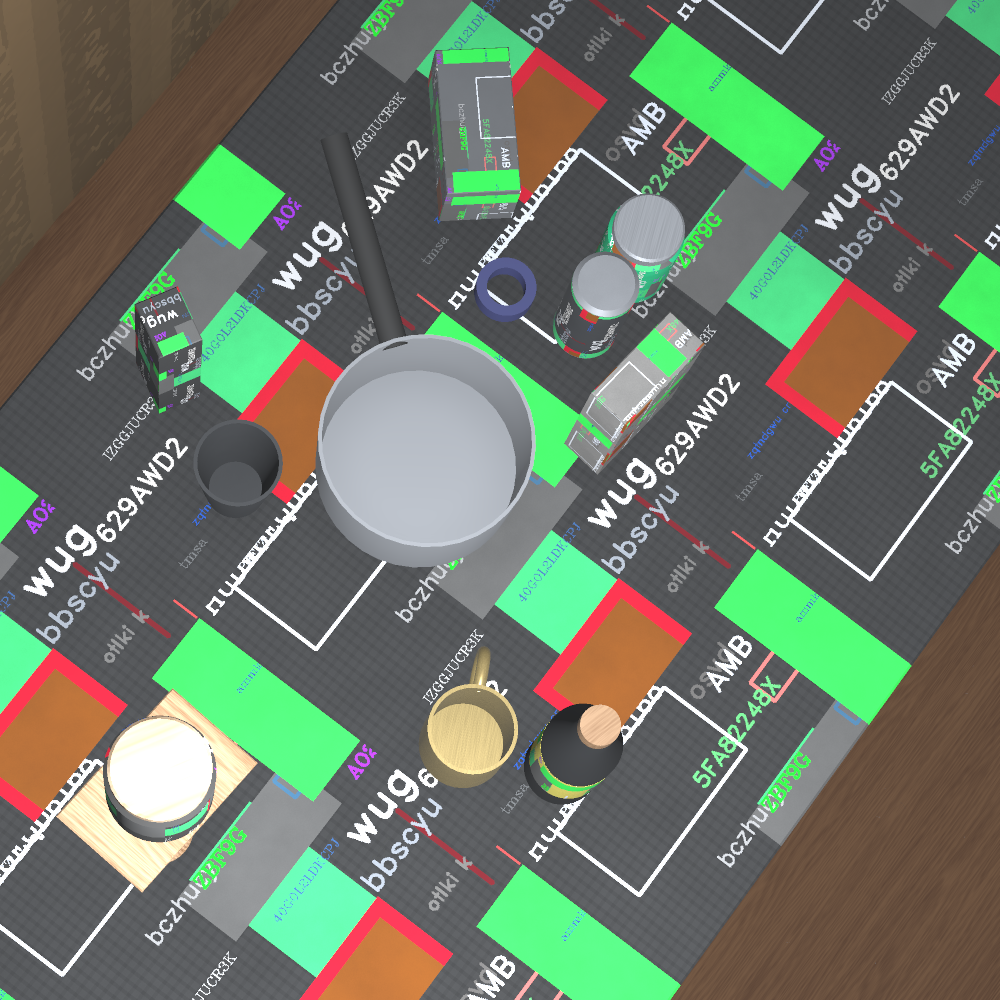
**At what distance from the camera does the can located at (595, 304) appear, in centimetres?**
~247cm

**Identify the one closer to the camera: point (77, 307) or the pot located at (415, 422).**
the pot located at (415, 422)

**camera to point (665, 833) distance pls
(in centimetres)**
~253cm

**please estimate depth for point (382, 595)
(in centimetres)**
~254cm

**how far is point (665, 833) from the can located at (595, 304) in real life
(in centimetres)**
~42cm

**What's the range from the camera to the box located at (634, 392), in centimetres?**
~242cm

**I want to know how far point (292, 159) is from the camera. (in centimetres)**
~261cm

